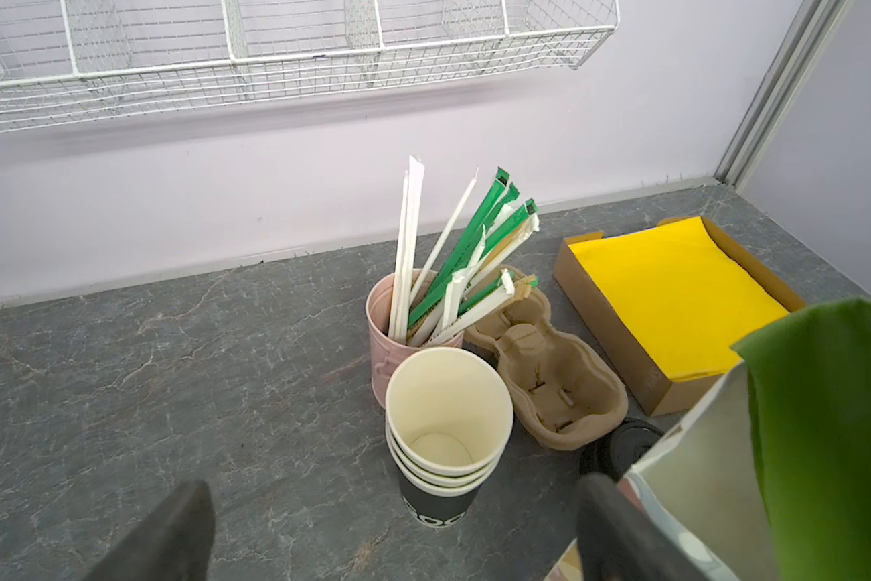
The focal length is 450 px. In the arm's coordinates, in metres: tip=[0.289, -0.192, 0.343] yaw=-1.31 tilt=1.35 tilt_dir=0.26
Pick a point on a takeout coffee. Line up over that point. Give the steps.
Takeout coffee: pixel (624, 445)
Where the gripper would land: below the image
Error right in the image: about 0.210 m
Error up in the image: about 0.160 m
Image right, in the arm's axes = (cos(yaw), sin(yaw)) = (cos(-1.31), sin(-1.31)) = (0.258, -0.966)
Image up, in the arm's axes = (-sin(yaw), cos(yaw)) = (0.966, 0.258)
Move = error right * image right + error up * image up = 0.210 * (0.258, -0.966) + 0.160 * (0.966, 0.258) = (0.209, -0.162) m
Target = tip + move = (0.289, -0.192) + (0.209, -0.162) = (0.498, -0.354) m
Distance to move = sqrt(0.209^2 + (-0.162)^2) = 0.264 m
Lined up before moving (within 0.02 m)? 0.264 >= 0.02, so no
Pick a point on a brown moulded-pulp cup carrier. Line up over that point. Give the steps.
Brown moulded-pulp cup carrier: pixel (549, 369)
Where the gripper would land: below the image
Error right in the image: about 0.175 m
Error up in the image: about 0.248 m
Image right, in the arm's axes = (cos(yaw), sin(yaw)) = (cos(-1.31), sin(-1.31)) = (0.258, -0.966)
Image up, in the arm's axes = (-sin(yaw), cos(yaw)) = (0.966, 0.258)
Move = error right * image right + error up * image up = 0.175 * (0.258, -0.966) + 0.248 * (0.966, 0.258) = (0.285, -0.105) m
Target = tip + move = (0.289, -0.192) + (0.285, -0.105) = (0.574, -0.297) m
Distance to move = sqrt(0.285^2 + (-0.105)^2) = 0.304 m
Lined up before moving (within 0.02 m)? 0.304 >= 0.02, so no
